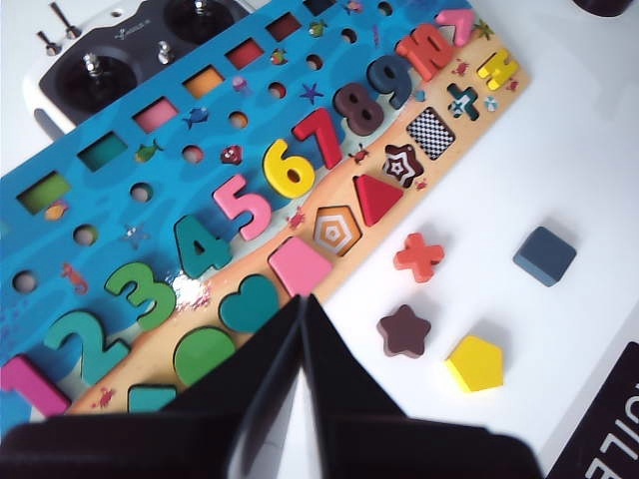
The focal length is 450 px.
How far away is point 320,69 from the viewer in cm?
30.7

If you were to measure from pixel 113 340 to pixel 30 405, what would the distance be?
0.047m

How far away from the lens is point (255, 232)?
0.266m

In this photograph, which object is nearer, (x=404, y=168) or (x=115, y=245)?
(x=115, y=245)

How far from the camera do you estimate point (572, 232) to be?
32.5cm

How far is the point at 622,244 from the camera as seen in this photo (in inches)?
12.94

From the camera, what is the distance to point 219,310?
253 millimetres

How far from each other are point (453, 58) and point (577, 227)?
153 mm

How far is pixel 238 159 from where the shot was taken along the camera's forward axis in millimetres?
274

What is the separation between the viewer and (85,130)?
25.8 centimetres

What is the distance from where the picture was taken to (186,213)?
0.259 m

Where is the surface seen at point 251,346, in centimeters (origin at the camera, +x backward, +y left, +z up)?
(-8.7, 1.5, -2.0)

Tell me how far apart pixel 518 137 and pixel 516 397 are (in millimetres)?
188

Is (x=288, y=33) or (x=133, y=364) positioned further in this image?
(x=288, y=33)

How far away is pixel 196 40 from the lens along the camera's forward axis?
0.975ft

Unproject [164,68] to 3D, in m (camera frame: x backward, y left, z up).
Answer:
(-0.286, 0.103, 0.108)

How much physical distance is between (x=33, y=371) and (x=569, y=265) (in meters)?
0.330

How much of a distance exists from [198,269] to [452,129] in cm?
20.5

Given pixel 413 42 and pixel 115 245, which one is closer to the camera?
pixel 115 245

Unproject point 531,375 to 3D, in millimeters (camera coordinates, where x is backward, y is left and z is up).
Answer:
(-287, -128, -85)

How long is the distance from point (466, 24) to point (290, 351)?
0.330m
